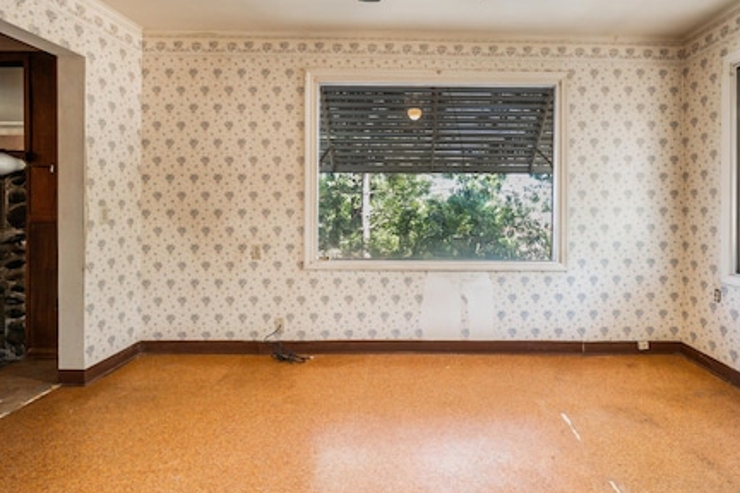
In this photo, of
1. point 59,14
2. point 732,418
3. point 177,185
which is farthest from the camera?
point 177,185

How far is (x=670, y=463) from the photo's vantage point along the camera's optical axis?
6.24 feet

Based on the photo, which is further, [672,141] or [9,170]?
[9,170]

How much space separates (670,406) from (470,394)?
50.7 inches

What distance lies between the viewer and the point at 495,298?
3.39m

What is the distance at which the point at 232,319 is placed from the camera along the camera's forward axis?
3739 mm

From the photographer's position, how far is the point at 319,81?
135 inches

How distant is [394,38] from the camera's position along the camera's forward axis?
3266mm

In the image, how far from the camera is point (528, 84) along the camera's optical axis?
3.19m

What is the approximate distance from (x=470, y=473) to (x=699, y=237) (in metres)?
2.65

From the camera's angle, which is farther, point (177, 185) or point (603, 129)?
point (177, 185)

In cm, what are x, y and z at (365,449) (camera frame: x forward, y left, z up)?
(225, -1, -106)

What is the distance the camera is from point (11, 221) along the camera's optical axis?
4.02 meters

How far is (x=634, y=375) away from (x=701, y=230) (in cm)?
130

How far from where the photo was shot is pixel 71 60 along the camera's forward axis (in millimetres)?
3131

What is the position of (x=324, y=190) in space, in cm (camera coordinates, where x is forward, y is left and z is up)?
(366, 36, 52)

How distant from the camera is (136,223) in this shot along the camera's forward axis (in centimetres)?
374

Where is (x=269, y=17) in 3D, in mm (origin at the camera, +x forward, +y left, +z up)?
(3139, 749, 1798)

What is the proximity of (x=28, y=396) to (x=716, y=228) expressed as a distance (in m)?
5.07

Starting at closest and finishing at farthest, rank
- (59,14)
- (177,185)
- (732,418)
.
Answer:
1. (732,418)
2. (59,14)
3. (177,185)

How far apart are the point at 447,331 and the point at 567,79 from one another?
241 centimetres

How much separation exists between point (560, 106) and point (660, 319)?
2034mm
